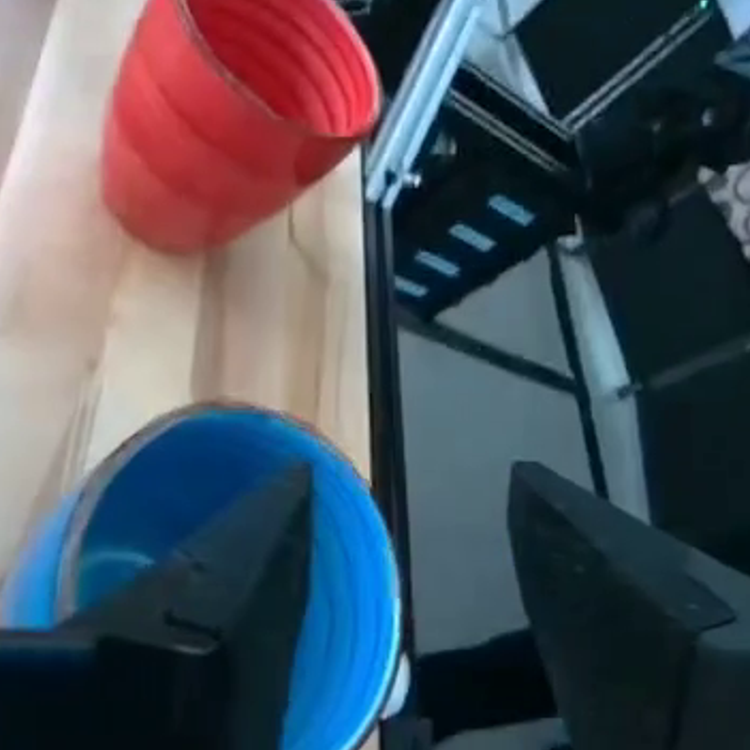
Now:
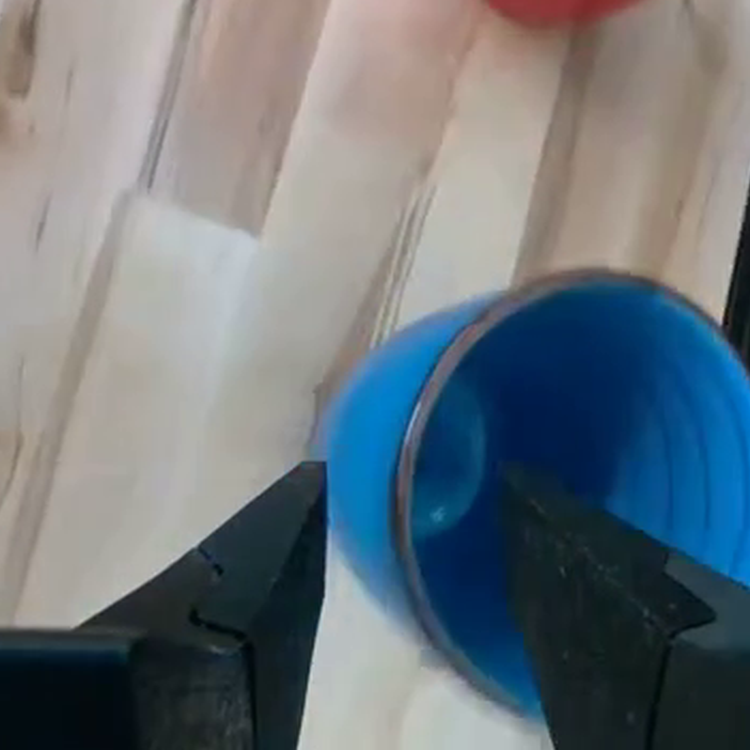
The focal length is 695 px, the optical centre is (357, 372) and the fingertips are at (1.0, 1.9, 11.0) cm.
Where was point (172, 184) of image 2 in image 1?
out of view
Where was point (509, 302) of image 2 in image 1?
[146, 432]
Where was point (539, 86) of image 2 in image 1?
[185, 296]
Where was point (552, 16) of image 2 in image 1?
[184, 245]
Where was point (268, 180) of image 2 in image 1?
out of view
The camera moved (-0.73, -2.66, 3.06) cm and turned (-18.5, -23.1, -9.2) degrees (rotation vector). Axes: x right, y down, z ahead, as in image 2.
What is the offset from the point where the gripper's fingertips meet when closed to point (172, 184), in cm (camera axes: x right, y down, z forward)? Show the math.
Same point in image 1: out of view, so can't triangulate
Estimated depth ≈ 20.9 cm
Right of the camera = (x - centre x) × depth / focal length = (172 - 357) × 20.9 / 695 = -5.6 cm
Down from the camera = (y - centre y) × depth / focal length = (184 - 372) × 20.9 / 695 = -5.7 cm
Offset = (right, down, depth) - fingertips = (-5.6, -5.7, 20.9) - (1.0, 1.9, 11.0) = (-6.6, -7.6, 9.9) cm
Between the fingers? no
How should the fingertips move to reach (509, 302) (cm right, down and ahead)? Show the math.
Same point in image 1: (146, 432)
Lens distortion: small
Corrected for the turn = (146, 432) rotated by (18.5, 23.1, 9.2) degrees = (444, 192)
Parallax in y = 192 - 302 = -110 px
Pixels from centre = 192 - 372 = -180 px
Depth = (focal length × move down - pixels from centre × move ahead) / parallax = (695 × (-2.66) - (-180) × 3.06) / (-110) = (-1848.7 - (-550.8)) / (-110) = -1297.9 / (-110) = 11.8 cm
Right of the camera = (x - centre x) × depth / focal length = (509 - 357) × 11.8 / 695 = 2.6 cm
Down from the camera = (y - centre y) × depth / focal length = (302 - 372) × 11.8 / 695 = -1.2 cm
Offset = (right, down, depth) - fingertips = (2.6, -1.2, 11.8) - (1.0, 1.9, 11.0) = (1.6, -3.1, 0.8) cm
Between the fingers? no
